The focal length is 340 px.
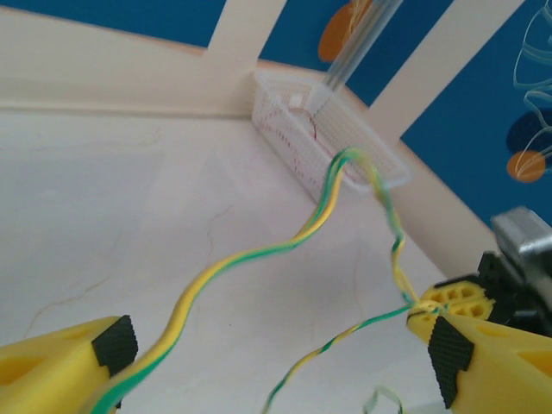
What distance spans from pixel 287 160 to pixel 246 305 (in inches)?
13.78

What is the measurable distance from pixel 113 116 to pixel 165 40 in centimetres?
14.7

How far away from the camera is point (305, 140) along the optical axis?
625 mm

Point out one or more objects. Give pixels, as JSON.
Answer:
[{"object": "green-yellow cable", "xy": [254, 254]}]

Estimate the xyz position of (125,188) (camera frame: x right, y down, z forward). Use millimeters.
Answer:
(-208, -25, 464)

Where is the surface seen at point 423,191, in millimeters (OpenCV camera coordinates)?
(341, -36, 788)

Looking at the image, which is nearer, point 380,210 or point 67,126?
point 67,126

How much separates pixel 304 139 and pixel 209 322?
373 mm

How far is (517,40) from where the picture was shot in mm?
633

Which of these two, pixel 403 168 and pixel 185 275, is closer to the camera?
pixel 185 275

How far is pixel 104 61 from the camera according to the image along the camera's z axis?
50.5cm

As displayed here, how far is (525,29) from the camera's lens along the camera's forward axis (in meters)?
0.624

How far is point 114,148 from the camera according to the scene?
503mm

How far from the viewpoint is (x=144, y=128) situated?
56.7 cm

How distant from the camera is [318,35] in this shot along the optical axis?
2.425 feet

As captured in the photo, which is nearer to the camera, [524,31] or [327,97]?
[524,31]

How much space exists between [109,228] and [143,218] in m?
0.046

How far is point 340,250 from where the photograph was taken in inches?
24.05
